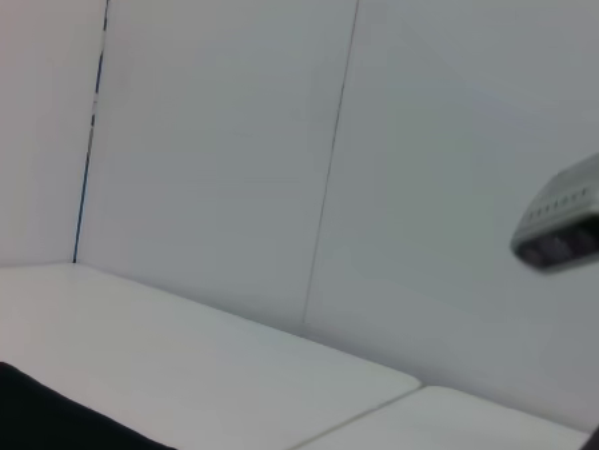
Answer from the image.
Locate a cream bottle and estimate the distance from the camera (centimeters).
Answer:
No cream bottle in this image
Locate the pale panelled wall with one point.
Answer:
(276,96)
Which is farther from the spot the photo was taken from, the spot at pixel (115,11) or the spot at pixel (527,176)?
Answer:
spot at pixel (115,11)
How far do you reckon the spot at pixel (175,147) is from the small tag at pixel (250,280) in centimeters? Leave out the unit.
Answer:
No small tag in view
